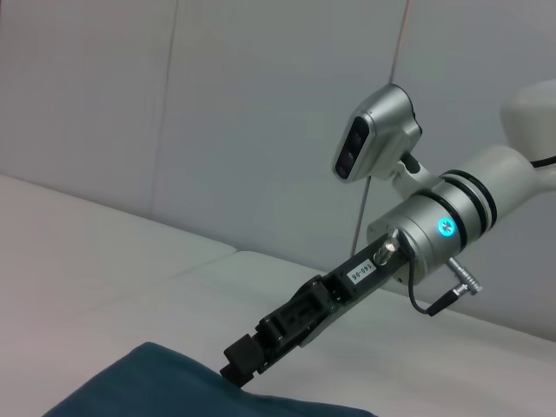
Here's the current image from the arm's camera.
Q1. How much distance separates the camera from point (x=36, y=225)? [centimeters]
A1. 80.2 cm

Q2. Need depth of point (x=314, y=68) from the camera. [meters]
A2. 0.813 m

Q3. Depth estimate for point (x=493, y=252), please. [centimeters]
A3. 75.0 cm

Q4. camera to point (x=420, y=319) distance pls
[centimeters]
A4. 71.0 cm

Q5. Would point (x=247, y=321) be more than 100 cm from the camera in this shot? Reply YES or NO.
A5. NO

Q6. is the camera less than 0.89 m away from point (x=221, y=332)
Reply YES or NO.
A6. YES

